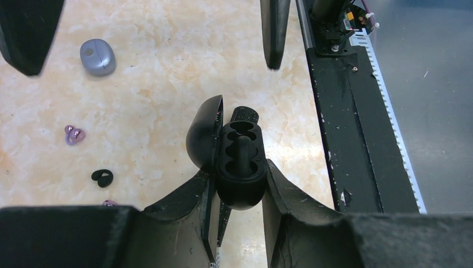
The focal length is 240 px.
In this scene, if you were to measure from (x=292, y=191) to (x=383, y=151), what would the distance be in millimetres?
342

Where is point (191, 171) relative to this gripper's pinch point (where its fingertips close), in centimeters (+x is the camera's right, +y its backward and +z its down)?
(-6.8, -18.8, 3.3)

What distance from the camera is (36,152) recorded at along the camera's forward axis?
1.075 feet

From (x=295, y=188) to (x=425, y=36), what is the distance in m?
0.572

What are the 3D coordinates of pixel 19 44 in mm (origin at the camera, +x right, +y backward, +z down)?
(-80, -87, -33)

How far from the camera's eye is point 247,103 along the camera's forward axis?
15.35 inches

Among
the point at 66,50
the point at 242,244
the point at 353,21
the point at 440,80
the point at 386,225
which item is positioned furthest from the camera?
the point at 353,21

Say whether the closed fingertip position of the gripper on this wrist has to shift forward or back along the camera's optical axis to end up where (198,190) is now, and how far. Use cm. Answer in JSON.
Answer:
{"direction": "back", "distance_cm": 5.6}

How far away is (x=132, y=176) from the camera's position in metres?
0.327

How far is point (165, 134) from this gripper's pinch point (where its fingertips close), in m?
0.235

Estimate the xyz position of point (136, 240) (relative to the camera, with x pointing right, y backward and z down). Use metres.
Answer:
(-0.016, -0.036, 0.016)

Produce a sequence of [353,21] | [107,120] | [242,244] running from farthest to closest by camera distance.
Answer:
[353,21] > [107,120] > [242,244]

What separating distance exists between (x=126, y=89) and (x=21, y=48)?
31.2 centimetres

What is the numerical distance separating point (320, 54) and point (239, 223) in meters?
0.322

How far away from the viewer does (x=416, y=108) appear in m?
0.411

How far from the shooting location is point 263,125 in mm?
377

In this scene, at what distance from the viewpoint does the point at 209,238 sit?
0.087 metres

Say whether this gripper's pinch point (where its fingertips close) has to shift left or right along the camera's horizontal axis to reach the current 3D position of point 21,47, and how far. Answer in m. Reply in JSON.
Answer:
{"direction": "left", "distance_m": 0.080}

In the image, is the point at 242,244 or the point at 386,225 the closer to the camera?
the point at 386,225

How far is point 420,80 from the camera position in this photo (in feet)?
1.434

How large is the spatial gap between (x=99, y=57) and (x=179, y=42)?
13.0cm

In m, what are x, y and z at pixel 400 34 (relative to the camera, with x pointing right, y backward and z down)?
(0.325, -0.482, -0.203)

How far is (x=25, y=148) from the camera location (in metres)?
0.329

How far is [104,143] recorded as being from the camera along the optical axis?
13.46 inches

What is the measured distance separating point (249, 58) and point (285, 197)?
0.376 metres

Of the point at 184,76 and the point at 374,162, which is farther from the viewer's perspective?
the point at 184,76

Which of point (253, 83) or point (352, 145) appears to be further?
point (253, 83)
